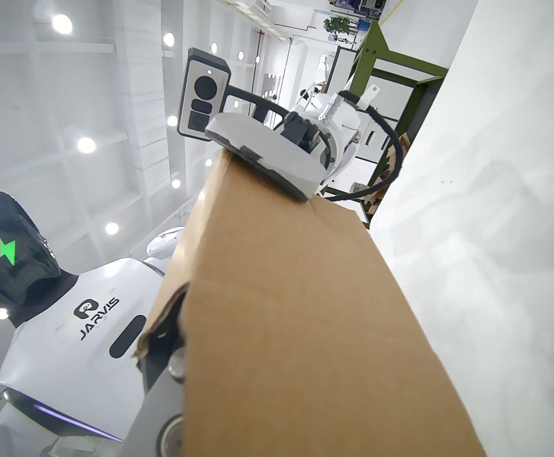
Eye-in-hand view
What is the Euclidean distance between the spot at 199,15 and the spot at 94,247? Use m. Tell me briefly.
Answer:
About 5.01 m, straight-line.
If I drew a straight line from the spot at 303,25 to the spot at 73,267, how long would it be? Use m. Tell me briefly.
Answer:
Roughly 7.50 m.
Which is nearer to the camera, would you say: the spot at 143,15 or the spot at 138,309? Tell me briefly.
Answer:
The spot at 138,309 is in front.
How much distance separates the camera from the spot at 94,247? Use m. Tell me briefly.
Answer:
About 3.60 m from the camera.
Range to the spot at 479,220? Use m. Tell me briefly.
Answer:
The camera is 0.25 m from the spot at 479,220.
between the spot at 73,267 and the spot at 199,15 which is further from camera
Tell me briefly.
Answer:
That's the spot at 199,15.
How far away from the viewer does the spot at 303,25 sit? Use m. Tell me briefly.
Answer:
Close to 5.11 m.
